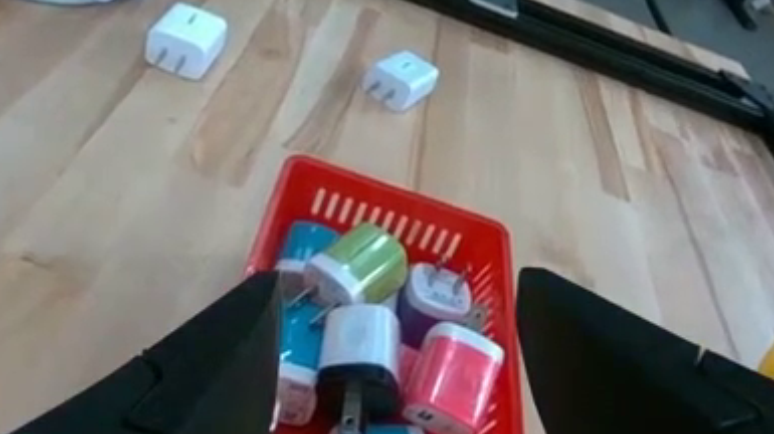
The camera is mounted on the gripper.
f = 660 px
The white plug at pixel (187, 35) is approximately 1.6 inches in width.
The depth of the white plug at pixel (187, 35) is 16.5 inches.
